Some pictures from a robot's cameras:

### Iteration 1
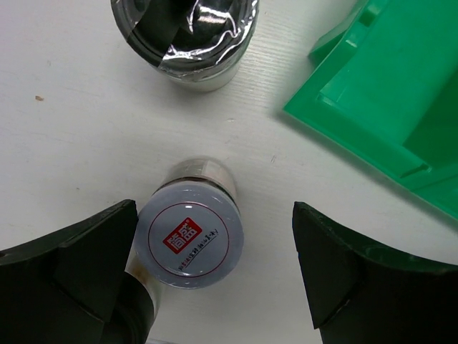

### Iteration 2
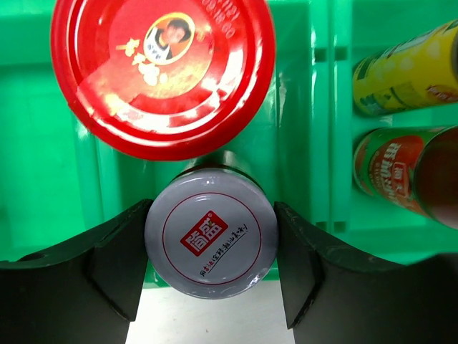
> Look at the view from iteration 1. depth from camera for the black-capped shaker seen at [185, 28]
roughly 115 mm
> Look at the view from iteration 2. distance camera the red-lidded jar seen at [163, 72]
roughly 81 mm
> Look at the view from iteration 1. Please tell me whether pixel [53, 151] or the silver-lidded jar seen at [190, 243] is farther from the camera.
pixel [53, 151]
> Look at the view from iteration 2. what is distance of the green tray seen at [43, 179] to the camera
roughly 222 mm
